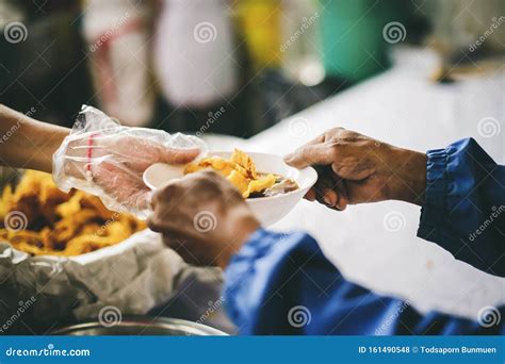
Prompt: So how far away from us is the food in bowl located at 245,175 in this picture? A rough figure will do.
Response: 1.2 meters

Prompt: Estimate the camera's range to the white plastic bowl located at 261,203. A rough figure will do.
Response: 1.1 meters

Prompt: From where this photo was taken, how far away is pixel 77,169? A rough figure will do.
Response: 1.2 meters

